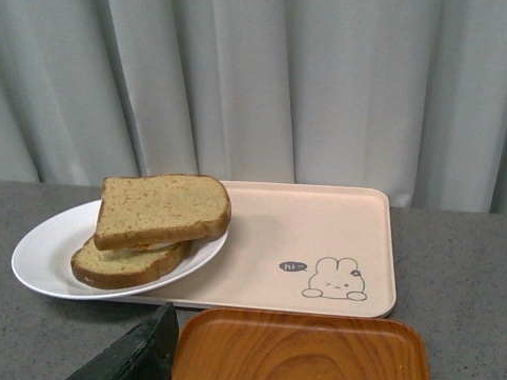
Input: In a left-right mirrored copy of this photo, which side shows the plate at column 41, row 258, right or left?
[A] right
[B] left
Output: A
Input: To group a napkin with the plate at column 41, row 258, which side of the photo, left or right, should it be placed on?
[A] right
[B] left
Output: B
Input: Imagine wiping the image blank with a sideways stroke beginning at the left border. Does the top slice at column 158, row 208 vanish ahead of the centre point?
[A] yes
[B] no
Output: A
